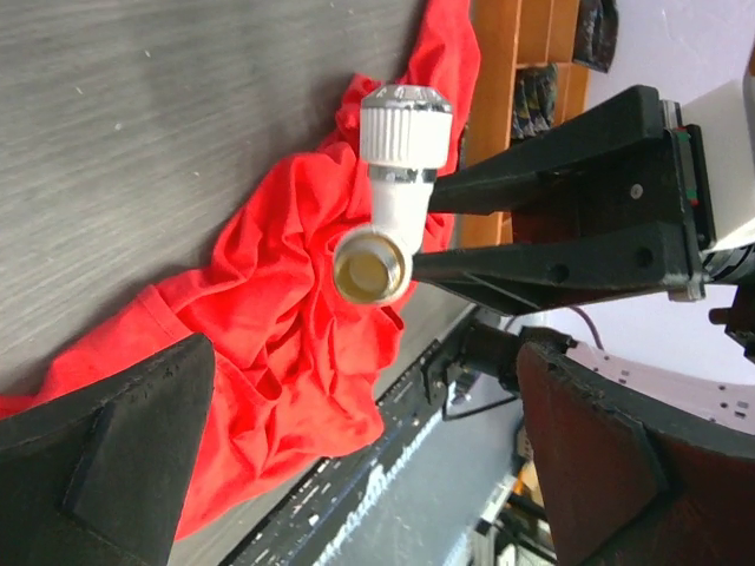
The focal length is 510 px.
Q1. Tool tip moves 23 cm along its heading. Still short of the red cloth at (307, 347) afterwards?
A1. no

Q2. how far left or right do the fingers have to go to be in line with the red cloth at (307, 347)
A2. left by 4.6 cm

